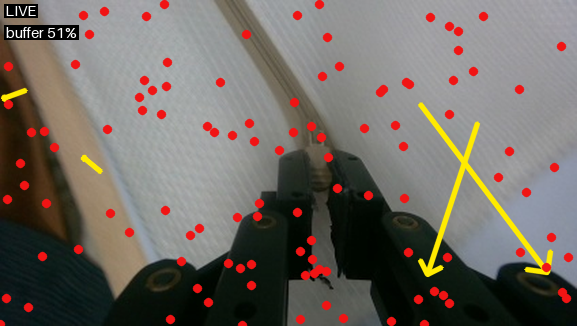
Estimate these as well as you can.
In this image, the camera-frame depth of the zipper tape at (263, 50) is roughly 15cm.
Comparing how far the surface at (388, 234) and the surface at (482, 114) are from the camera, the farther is the surface at (482, 114).
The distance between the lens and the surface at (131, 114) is 14cm.
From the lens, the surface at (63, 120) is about 15cm away.
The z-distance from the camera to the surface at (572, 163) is 15cm.
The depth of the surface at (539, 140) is 15cm.
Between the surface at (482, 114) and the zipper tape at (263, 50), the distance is 12cm.
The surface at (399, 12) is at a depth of 16cm.
